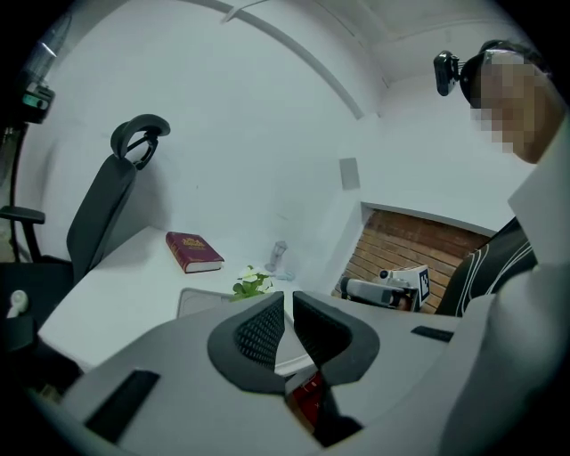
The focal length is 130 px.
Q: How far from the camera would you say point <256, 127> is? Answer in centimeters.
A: Approx. 57.9 centimeters.
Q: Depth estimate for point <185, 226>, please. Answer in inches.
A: Approx. 21.5 inches.
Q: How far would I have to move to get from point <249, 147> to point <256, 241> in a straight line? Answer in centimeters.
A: Approx. 49.6 centimeters.
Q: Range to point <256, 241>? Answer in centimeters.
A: Approx. 73.2 centimeters.
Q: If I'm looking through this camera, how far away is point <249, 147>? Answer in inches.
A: Approx. 23.5 inches.
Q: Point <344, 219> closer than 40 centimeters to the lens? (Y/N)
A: N.
